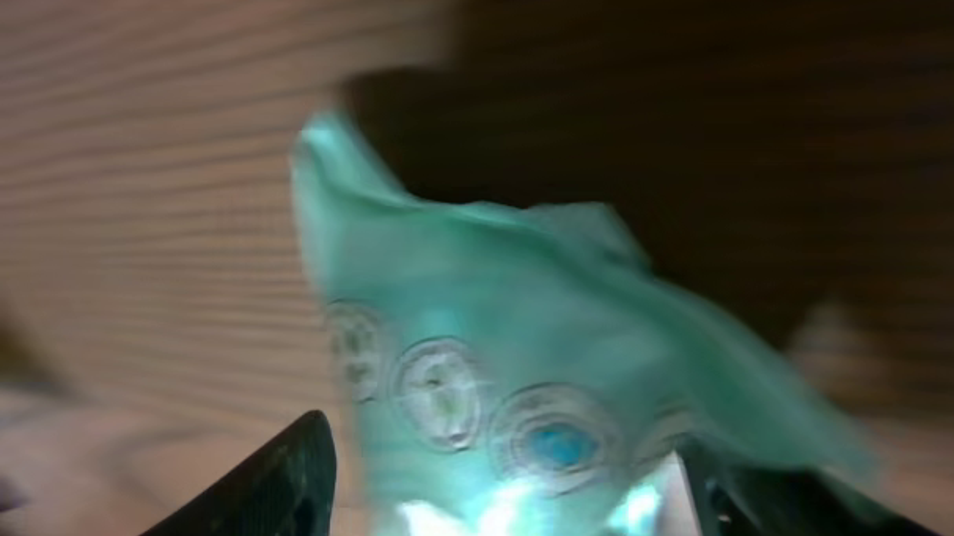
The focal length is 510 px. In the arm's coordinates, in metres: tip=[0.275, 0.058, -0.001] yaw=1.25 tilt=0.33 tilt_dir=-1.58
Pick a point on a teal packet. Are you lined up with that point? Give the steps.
Teal packet: pixel (519, 357)
Where the gripper would land: (497, 447)
Offset right in the picture ≈ 0.004 m
Offset up in the picture ≈ 0.025 m
Picture right, in the arm's axes = (cos(yaw), sin(yaw)) = (cos(1.25), sin(1.25)) = (0.315, 0.949)
Picture up, in the arm's axes = (-sin(yaw), cos(yaw)) = (-0.949, 0.315)
Move = offset right · picture right + offset up · picture up = 0.004 · (0.315, 0.949) + 0.025 · (-0.949, 0.315) = (-0.022, 0.012) m
Goal = tip + move = (0.275, 0.058) + (-0.022, 0.012) = (0.253, 0.070) m
Distance to move = √((-0.022)² + 0.012²) = 0.025 m
Lined up (within 0.02 m)? 0.025 ≥ 0.02, so no
